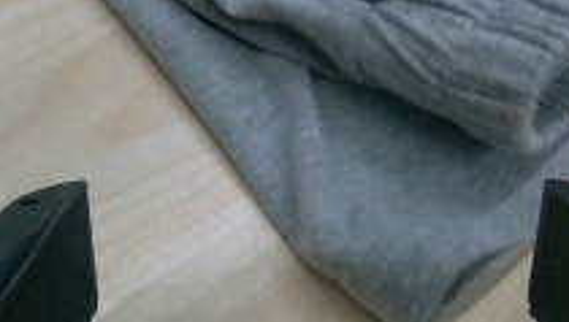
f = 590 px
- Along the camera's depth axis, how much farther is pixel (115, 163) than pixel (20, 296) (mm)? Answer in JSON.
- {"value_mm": 72}
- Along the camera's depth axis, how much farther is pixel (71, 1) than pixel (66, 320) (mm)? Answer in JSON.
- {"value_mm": 80}
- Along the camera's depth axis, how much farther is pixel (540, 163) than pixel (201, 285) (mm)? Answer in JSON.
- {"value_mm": 26}
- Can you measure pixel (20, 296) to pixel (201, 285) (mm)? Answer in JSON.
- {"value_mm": 65}
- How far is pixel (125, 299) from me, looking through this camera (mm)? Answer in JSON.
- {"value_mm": 127}
